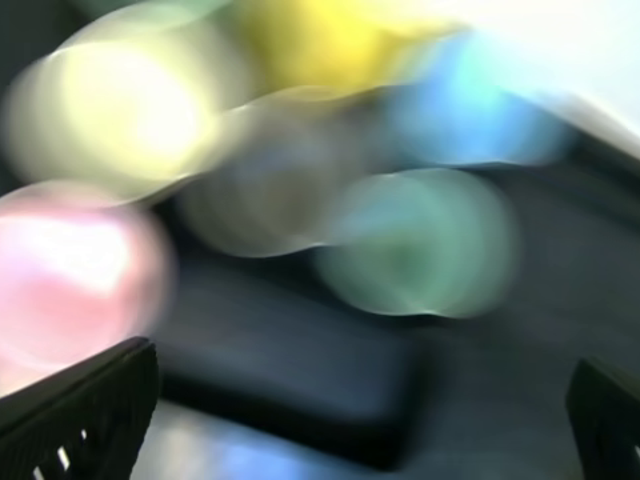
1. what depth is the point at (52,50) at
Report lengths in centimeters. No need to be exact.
around 27 cm
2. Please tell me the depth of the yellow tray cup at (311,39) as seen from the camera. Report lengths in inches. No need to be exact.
around 10 in
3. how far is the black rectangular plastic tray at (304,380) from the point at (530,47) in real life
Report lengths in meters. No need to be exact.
around 0.27 m
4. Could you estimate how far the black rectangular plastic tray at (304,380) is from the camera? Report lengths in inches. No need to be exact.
around 11 in
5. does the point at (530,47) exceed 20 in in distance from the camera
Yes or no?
no
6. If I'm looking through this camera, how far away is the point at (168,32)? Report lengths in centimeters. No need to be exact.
around 26 cm
